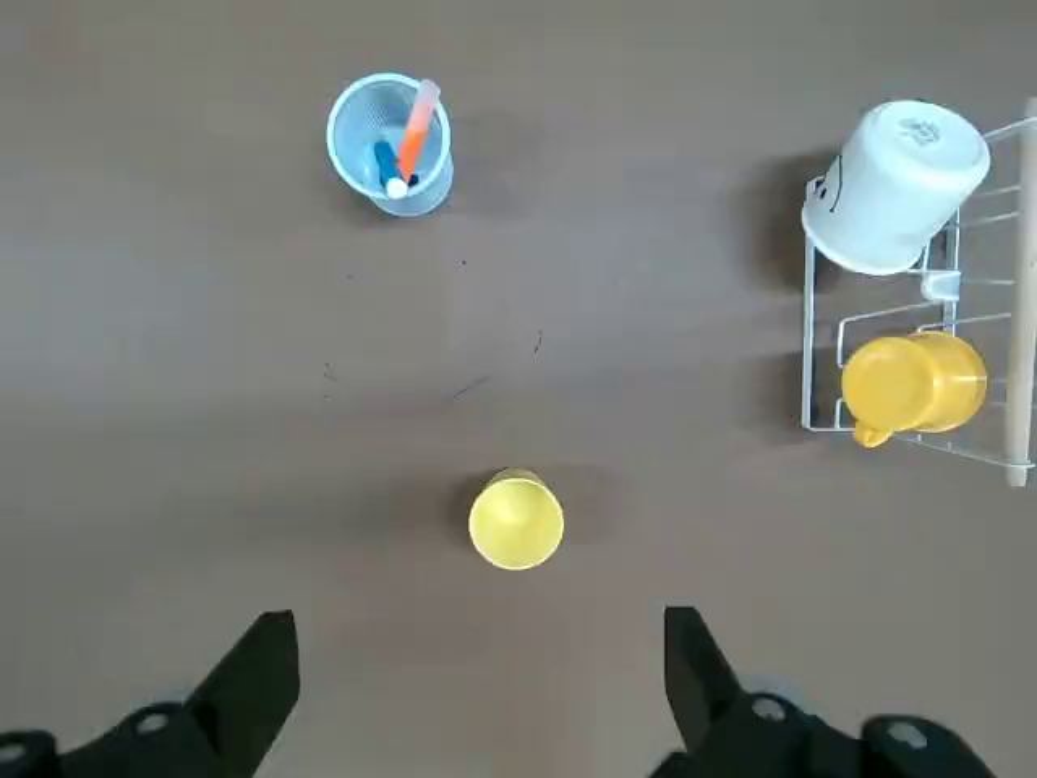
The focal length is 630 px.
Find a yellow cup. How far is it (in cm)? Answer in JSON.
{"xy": [517, 519], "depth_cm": 53.4}
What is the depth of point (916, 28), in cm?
54.1
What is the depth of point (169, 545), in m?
0.590
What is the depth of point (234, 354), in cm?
56.9
